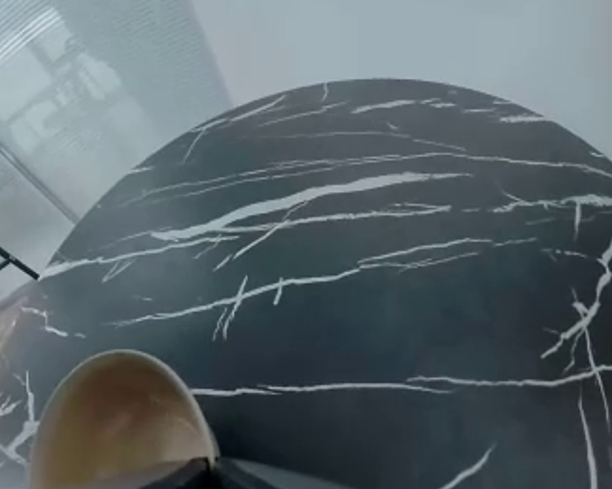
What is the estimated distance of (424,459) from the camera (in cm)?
13.7

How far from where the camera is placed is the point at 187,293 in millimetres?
229

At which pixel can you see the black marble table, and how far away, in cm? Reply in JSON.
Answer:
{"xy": [416, 270], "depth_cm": 21.8}

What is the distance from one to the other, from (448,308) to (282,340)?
0.117m

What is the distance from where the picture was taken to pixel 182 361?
18.8 centimetres

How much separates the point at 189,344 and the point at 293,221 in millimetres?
141

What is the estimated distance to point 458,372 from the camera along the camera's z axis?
168 mm

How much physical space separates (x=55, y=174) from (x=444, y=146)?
1644 millimetres

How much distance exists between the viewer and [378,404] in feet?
0.526

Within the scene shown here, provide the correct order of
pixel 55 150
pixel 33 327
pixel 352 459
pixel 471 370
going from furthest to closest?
pixel 55 150
pixel 33 327
pixel 471 370
pixel 352 459

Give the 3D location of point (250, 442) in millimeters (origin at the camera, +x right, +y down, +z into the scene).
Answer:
(-28, 123, 148)

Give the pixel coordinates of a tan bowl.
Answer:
(102, 412)

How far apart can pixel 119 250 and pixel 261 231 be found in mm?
171

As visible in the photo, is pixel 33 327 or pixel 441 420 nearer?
pixel 441 420

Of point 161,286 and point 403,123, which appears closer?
point 161,286

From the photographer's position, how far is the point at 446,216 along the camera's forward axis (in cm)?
24.9

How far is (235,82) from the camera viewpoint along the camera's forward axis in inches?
52.04

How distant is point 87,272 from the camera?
26.9cm

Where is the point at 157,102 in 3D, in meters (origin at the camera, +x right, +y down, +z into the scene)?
(-0.642, -0.708, 1.213)
